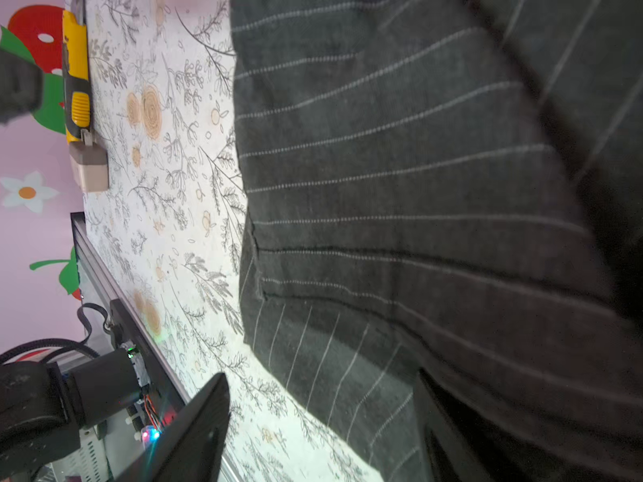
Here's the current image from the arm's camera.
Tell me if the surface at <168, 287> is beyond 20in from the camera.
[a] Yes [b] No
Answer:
[b]
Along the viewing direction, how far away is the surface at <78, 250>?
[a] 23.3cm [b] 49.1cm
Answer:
[b]
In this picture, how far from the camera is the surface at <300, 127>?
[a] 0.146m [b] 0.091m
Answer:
[b]
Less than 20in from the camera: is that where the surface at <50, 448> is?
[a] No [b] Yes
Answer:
[b]
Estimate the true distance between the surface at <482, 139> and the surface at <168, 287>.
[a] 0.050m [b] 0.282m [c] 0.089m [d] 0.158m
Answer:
[b]
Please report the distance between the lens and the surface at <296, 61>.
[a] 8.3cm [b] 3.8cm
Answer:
[a]
